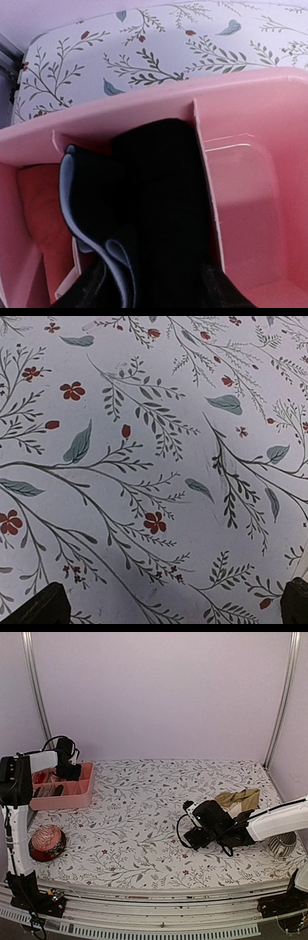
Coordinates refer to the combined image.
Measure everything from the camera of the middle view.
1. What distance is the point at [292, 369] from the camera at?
Around 249 millimetres.
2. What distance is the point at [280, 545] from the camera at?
Around 176 millimetres.
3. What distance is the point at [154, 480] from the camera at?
Around 165 millimetres.
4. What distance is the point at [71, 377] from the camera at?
Around 171 millimetres.
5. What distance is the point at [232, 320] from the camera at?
Around 245 millimetres.
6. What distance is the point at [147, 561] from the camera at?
Around 148 millimetres.
